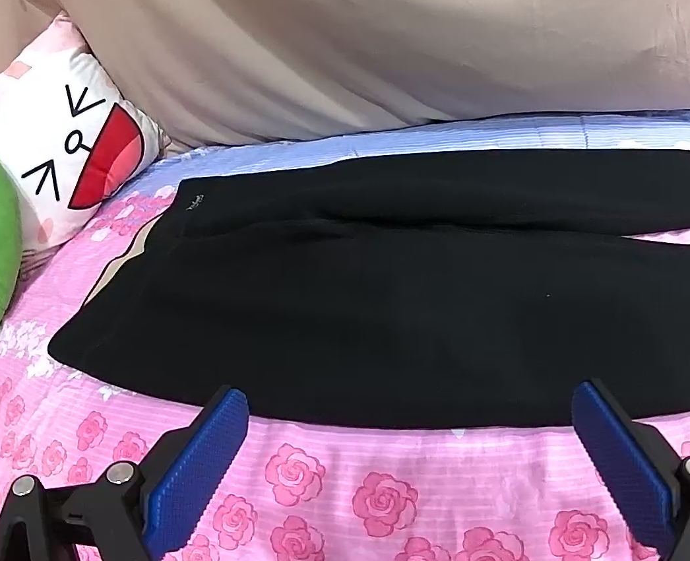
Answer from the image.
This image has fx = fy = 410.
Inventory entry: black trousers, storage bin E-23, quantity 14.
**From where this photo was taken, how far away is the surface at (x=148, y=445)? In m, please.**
0.271m.

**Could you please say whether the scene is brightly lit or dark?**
The scene is brightly lit.

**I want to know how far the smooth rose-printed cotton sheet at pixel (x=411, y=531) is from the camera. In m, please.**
0.194m.

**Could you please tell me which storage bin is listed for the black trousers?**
The black trousers are listed in storage bin E-23.

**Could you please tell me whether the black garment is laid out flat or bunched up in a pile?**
The black garment is laid out mostly flat.

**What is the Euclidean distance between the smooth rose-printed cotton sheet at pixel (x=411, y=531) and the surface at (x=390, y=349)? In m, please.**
0.129m.

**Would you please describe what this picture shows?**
A pair of black pants lies on a pink rose-patterned sheet, with a cartoon-face pillow at the left, a beige cloth behind, and two blue-padded gripper fingers in the foreground.

